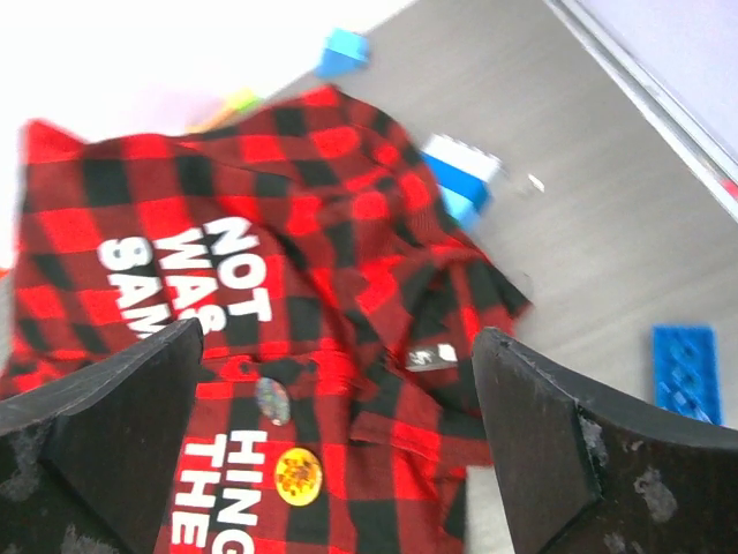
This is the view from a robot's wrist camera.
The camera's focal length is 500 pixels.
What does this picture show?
A red and black checked garment with white lettering and round badges lies on a grey surface among a few colourful blocks, with two dark gripper fingers in front.
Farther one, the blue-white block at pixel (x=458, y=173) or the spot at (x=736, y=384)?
the blue-white block at pixel (x=458, y=173)
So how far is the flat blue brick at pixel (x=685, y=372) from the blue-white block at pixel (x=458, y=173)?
21.5 centimetres
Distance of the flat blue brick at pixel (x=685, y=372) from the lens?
31.4 centimetres
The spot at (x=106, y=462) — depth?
8.9 centimetres
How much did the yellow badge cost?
The photo can't tell us its price.
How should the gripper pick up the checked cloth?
Pinch a raised fold and lift gently.
